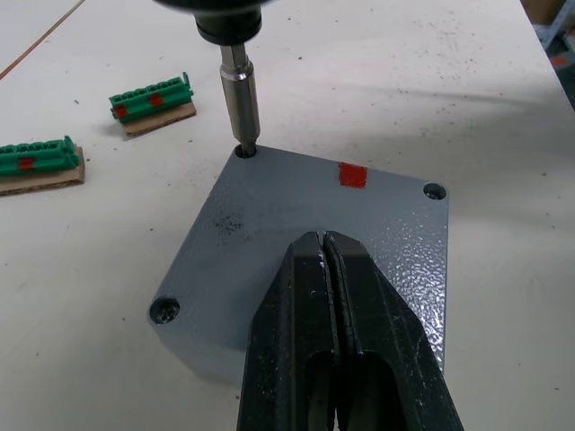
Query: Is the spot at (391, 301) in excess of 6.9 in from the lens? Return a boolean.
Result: false
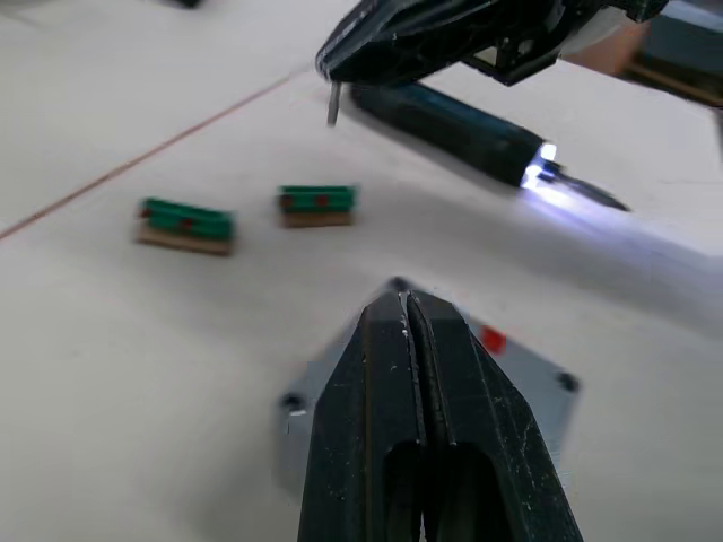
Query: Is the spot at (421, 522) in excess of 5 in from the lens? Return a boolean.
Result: false
